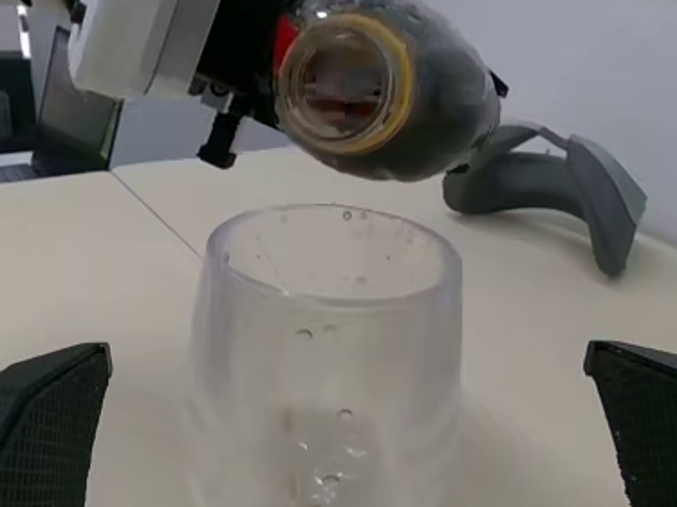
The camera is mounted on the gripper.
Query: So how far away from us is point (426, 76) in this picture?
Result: about 17.1 cm
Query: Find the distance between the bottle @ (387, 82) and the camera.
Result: about 16.8 cm
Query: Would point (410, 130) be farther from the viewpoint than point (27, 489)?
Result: yes
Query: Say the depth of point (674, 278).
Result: about 61.2 cm
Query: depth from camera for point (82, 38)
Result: about 16.8 cm
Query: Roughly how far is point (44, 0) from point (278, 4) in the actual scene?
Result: about 8.2 cm
